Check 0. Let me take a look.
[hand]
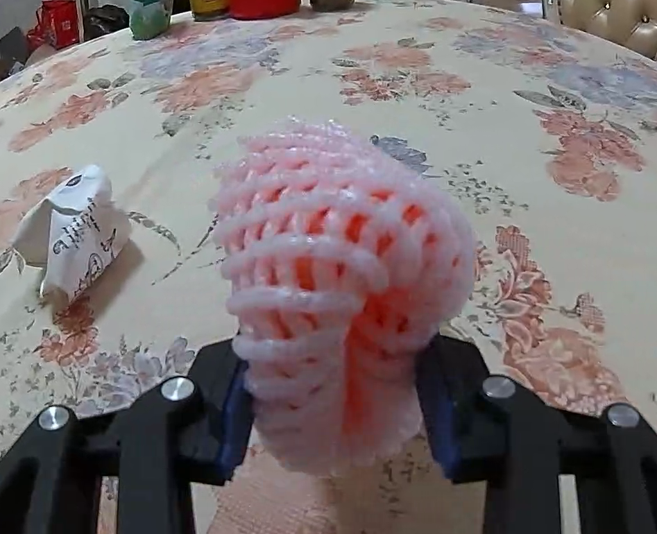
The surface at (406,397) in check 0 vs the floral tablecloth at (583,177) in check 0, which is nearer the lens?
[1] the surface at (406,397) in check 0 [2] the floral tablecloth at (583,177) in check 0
1
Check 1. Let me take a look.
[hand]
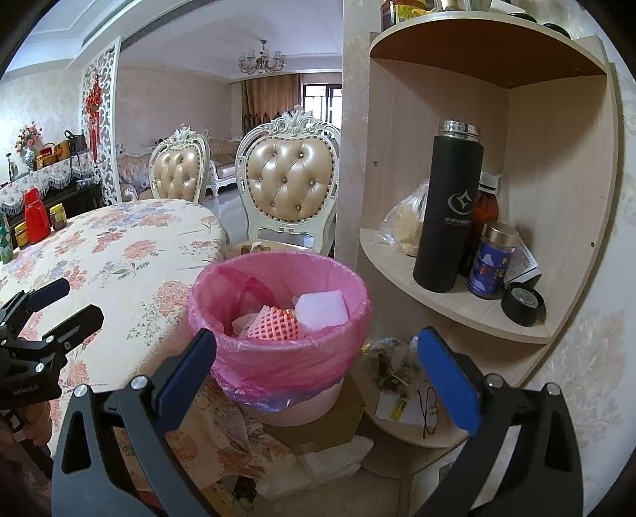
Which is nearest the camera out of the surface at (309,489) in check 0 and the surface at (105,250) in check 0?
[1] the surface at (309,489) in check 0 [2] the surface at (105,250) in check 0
1
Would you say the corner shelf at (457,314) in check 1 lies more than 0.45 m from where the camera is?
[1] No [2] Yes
1
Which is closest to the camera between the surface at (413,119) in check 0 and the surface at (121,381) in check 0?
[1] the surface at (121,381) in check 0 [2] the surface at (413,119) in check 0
1
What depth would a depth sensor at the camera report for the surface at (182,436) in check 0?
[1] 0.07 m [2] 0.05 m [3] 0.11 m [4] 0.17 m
1
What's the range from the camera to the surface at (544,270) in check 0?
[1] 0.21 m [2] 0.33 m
1
